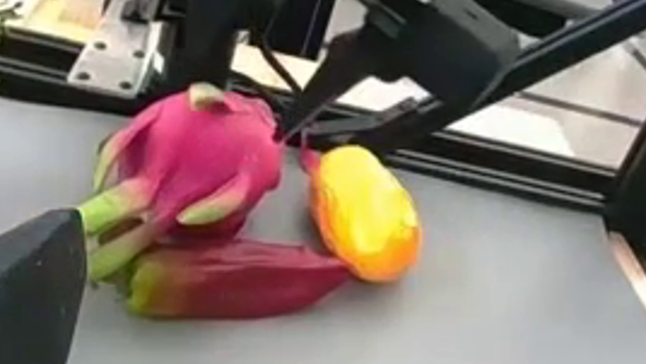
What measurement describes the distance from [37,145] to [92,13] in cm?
18.9

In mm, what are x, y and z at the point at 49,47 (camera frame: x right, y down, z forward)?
(-207, -102, 579)

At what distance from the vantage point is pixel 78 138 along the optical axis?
517 mm

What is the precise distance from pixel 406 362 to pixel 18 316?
0.37 metres

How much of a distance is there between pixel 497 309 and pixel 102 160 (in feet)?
0.84

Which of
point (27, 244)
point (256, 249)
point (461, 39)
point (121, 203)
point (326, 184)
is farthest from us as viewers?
point (326, 184)

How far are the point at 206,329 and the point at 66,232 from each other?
12.81 inches

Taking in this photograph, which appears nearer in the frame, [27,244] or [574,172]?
[27,244]

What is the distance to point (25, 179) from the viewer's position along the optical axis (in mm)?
469

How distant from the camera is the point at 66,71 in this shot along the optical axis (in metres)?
0.58

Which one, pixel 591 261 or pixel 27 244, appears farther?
pixel 591 261

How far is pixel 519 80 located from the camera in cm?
54.9

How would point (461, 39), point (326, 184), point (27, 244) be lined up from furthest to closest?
point (326, 184), point (461, 39), point (27, 244)

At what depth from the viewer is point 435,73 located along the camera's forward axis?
0.975ft

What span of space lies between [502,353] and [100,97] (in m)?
0.32

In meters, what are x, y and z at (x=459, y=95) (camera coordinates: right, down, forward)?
(0.051, -0.033, 0.296)

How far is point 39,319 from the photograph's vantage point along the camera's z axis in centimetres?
9.2

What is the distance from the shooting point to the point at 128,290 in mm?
406

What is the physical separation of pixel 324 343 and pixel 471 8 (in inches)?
8.12

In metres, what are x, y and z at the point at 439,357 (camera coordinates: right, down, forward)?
(0.065, 0.097, 0.448)

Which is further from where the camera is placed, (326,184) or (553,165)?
(553,165)

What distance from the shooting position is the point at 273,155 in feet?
1.49

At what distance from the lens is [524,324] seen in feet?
1.62
